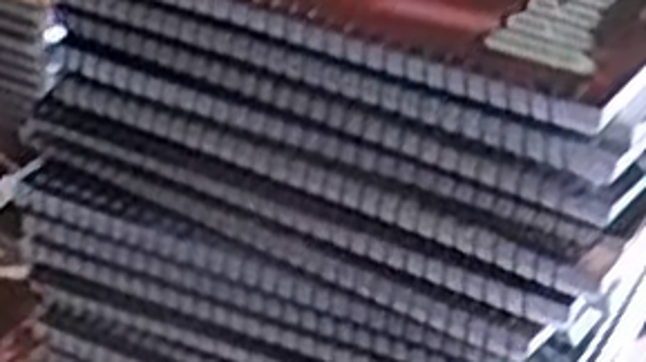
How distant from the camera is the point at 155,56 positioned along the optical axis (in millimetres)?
452

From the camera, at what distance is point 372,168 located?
1.403 ft

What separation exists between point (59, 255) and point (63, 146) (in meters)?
0.039

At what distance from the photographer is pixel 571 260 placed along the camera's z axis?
0.404 m

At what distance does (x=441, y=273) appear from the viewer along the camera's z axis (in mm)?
421

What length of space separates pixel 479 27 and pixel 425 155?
0.042 meters

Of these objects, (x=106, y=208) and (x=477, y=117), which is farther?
(x=106, y=208)

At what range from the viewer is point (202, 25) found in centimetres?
43.4

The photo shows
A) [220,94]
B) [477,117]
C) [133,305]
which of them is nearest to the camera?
[477,117]

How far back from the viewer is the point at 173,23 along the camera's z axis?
44.0 centimetres

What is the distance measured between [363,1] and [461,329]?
3.98 inches

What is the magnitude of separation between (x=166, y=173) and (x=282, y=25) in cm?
7.3

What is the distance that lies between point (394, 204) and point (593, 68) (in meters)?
0.070

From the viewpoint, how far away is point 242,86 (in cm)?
43.8

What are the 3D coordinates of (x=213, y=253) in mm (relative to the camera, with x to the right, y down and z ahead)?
(-35, 23, 462)

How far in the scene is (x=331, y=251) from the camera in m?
0.438

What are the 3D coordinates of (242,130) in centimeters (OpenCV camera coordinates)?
(-2.5, -1.5, 44.6)

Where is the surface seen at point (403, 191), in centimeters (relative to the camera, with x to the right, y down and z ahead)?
(2.3, 0.3, 42.3)

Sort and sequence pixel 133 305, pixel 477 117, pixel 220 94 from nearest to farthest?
pixel 477 117 < pixel 220 94 < pixel 133 305

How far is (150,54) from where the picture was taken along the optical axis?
0.453 metres

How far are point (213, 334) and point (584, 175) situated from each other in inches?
5.98

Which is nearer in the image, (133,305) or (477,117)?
(477,117)

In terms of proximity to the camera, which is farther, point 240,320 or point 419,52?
point 240,320
